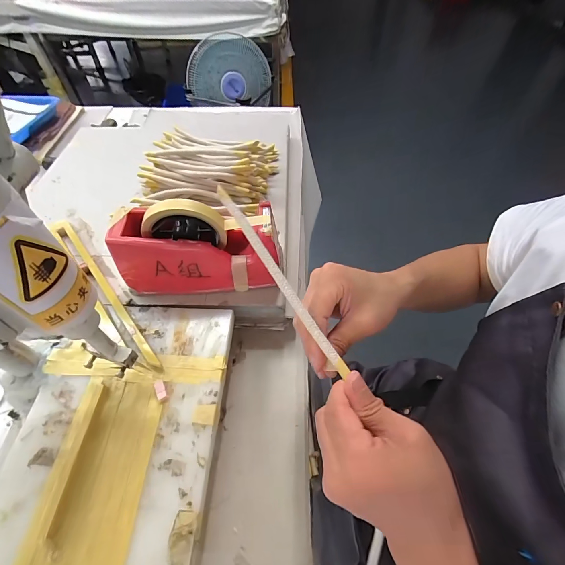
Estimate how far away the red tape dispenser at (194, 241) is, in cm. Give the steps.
Endpoints: (107, 246), (280, 246)
Physical size ≈ 21.8 cm
Apparent size = 280 - 107 = 173 px
Focal length ≈ 320 px
Depth = focal length × physical size / apparent size = 320 × 21.8 / 173 = 40.3 cm
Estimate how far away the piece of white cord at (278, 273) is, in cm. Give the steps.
Endpoints: (217, 185), (346, 377)
Physical size ≈ 20.0 cm
Apparent size = √((346 - 217)² + (377 - 185)²) = 231 px
Depth = focal length × physical size / apparent size = 320 × 20.0 / 231 = 27.7 cm
